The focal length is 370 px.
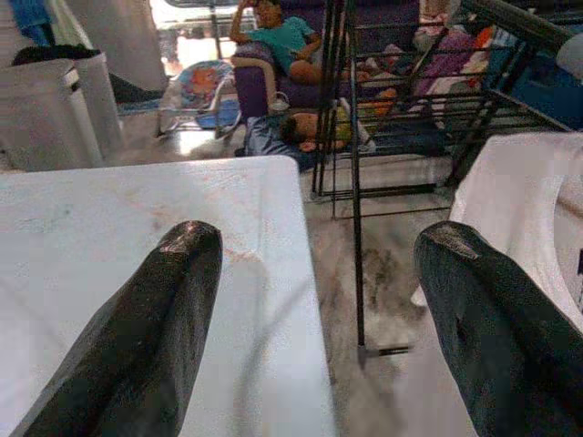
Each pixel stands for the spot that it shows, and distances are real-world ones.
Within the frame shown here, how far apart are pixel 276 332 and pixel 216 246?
0.408ft

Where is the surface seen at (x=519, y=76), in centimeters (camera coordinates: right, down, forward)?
(60.0, -37.9, 98.8)

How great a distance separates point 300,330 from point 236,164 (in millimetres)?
215

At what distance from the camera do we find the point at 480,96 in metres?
1.078

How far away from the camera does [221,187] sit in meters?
0.342

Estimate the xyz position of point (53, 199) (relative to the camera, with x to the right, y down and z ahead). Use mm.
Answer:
(-225, -16, 343)

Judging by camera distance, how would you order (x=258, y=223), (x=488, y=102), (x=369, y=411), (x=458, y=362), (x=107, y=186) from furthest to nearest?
(x=488, y=102), (x=369, y=411), (x=107, y=186), (x=258, y=223), (x=458, y=362)

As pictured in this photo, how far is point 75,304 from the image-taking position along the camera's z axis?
235 millimetres

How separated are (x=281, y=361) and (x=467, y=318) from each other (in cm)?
13.7

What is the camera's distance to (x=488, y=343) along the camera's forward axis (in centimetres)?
6.7

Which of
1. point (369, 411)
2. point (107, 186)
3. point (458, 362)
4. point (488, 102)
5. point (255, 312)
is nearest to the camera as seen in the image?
point (458, 362)

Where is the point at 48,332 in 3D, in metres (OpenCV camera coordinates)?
(-0.146, 0.068, 0.218)

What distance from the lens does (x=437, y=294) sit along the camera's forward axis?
0.297ft

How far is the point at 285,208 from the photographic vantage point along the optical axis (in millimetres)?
309

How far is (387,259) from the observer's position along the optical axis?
1165 millimetres

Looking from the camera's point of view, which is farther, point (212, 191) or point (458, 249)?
point (212, 191)

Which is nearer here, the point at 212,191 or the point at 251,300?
the point at 251,300

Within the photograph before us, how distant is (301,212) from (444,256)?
21.8cm

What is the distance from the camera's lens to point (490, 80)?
1.203m

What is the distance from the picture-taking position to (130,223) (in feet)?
1.000

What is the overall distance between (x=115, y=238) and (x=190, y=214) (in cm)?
6.0

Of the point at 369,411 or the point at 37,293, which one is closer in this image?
the point at 37,293

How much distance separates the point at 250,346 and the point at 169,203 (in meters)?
0.172
